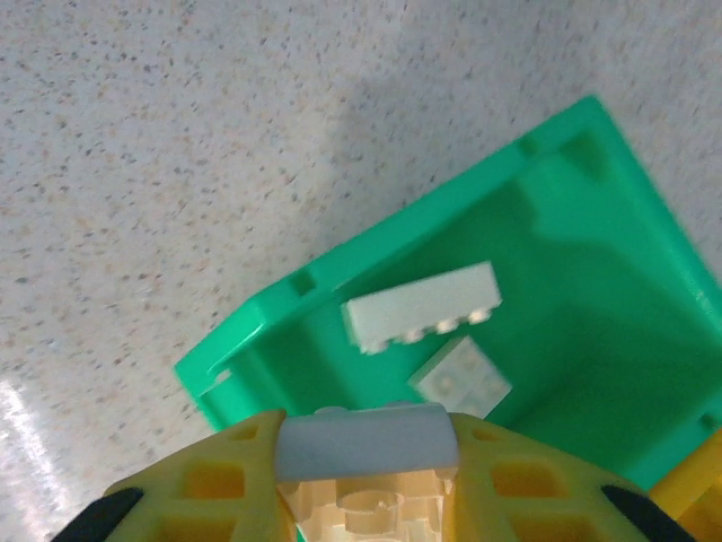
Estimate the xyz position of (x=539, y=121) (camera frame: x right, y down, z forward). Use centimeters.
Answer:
(9.8, -8.5, 24.3)

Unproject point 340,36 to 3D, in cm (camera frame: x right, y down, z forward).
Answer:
(-1.2, -12.5, 23.0)

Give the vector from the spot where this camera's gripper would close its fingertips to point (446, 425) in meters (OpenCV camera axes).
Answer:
(0.014, -0.007, -0.011)

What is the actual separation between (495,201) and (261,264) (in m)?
0.119

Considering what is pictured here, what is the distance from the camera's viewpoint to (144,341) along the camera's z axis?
0.196m

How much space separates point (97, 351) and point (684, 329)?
0.241 metres

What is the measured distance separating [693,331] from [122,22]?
0.285m

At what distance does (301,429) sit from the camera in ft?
0.268

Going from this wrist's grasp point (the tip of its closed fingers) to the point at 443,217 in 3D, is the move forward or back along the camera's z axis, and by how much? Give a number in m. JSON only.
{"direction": "forward", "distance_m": 0.049}

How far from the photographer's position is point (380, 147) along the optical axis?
0.741 feet

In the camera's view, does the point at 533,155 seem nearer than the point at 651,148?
Yes

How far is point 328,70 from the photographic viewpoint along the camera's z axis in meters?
0.227

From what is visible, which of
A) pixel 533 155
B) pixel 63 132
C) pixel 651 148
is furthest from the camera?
pixel 651 148

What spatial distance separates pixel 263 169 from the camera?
0.215 m

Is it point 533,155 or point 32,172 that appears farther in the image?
point 32,172

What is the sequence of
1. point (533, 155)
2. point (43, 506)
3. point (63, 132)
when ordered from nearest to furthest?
point (533, 155), point (43, 506), point (63, 132)

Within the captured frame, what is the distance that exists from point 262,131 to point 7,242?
12.3cm

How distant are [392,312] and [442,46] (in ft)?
0.507

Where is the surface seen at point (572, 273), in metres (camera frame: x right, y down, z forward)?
(0.100, -0.001, 0.210)

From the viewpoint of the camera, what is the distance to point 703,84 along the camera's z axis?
0.867 ft

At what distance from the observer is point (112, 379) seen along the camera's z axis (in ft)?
0.630

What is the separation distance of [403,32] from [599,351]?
0.638 feet

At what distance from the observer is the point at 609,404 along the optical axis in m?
0.181

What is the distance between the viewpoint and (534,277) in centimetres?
22.7

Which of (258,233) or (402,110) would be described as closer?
(258,233)

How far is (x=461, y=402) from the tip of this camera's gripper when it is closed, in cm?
11.0

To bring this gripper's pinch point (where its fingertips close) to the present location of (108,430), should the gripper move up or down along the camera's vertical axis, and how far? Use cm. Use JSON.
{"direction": "down", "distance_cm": 3.3}
